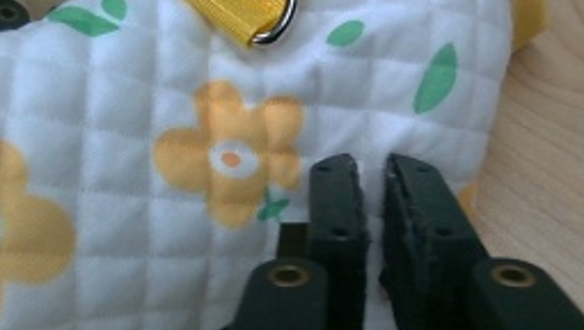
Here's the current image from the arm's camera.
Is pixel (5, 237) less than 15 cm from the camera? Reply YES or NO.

YES.

